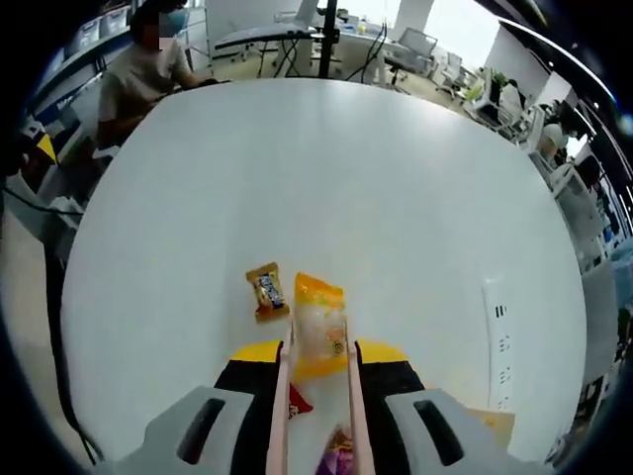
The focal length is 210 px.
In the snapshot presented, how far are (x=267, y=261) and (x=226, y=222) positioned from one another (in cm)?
5.8

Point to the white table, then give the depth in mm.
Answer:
(337, 178), 221 mm

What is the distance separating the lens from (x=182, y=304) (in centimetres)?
14.7

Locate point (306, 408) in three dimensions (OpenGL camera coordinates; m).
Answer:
(-0.010, -0.119, -0.118)

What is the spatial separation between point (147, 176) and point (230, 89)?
0.857 feet

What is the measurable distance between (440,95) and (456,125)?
11.634ft

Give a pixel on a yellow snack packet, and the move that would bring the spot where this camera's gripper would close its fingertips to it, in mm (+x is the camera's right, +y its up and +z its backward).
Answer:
(318, 332), offset (-12, 2, 7)

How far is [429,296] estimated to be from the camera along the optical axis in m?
0.17

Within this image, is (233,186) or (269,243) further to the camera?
(233,186)

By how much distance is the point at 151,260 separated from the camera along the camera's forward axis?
158 millimetres

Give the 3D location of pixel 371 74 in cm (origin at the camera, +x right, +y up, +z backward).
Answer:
(51.4, 170.9, -154.4)

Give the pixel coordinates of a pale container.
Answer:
[492,424]

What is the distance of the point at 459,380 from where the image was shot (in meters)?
0.14

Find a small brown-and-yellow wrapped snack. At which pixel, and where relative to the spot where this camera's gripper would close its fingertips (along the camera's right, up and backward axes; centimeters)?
(266, 290), offset (-5.3, 2.0, -2.7)

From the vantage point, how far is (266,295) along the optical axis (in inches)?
6.00

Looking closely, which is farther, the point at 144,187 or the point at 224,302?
the point at 144,187

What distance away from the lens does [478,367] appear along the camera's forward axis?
142mm

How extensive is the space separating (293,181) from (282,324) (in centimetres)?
14.2

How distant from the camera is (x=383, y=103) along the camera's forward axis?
1.081 ft

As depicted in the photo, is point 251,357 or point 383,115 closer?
point 251,357

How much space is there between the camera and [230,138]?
9.42 inches

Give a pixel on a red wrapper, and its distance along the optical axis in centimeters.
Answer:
(297, 399), 11.9 centimeters
